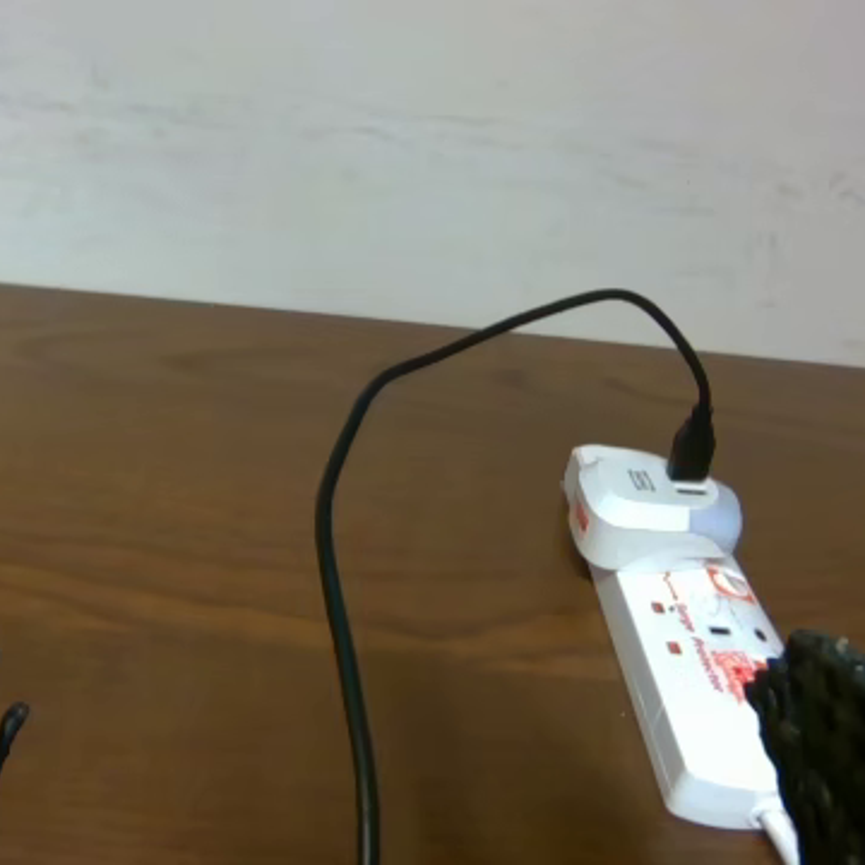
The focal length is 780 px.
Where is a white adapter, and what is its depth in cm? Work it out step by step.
Position in the image: (652, 525)
Opposite edges: (624, 673), (771, 628)
Apparent size = √((771 - 624)² + (673 - 628)²) = 154 px
True size ≈ 6.6 cm
Depth = focal length · true size / apparent size = 780 · 6.6 / 154 = 33.4 cm
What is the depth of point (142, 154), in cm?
57.1
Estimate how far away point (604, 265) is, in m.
0.601
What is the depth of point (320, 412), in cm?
49.2
